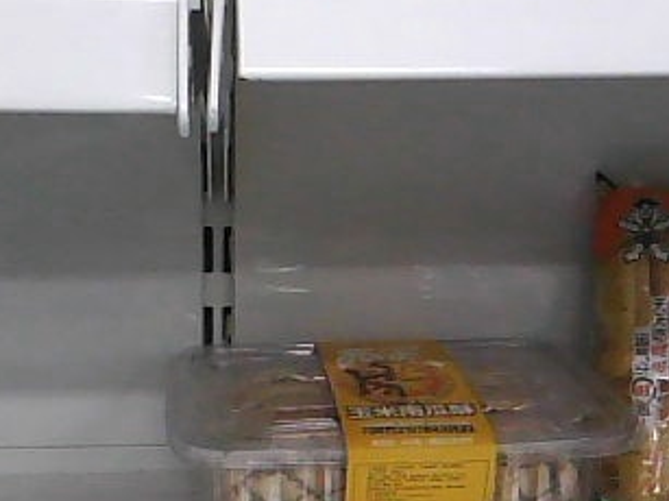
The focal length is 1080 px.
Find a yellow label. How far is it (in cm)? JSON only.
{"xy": [421, 438], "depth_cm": 51.6}
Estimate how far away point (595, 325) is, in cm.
64.6
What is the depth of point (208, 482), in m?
0.538
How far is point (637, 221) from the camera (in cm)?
61.4
